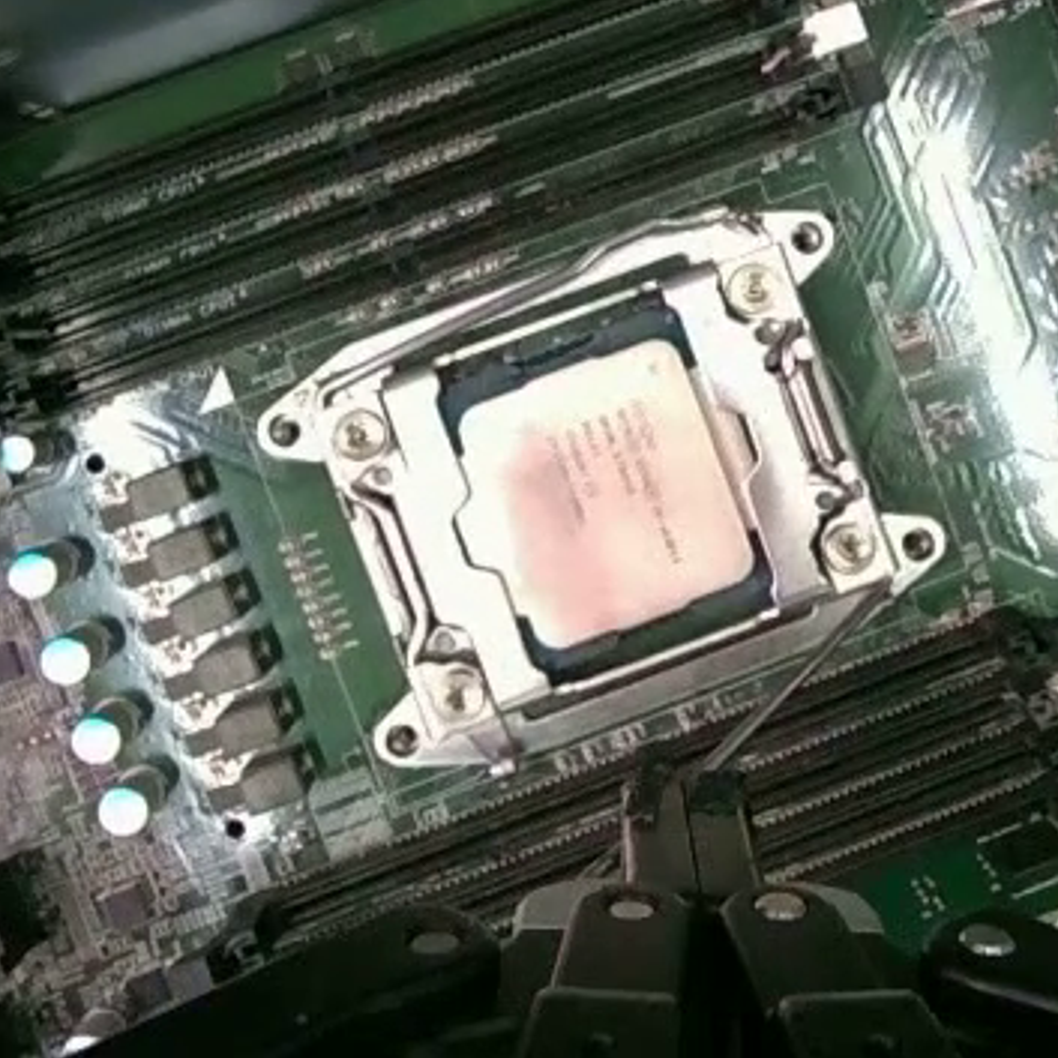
1. Is the chip seen at 606,523 more than 2 centimetres in width? Reply YES or NO.
YES
2. I want to know how far the chip seen at 606,523 is from the camera. Use cm.
19.5 centimetres
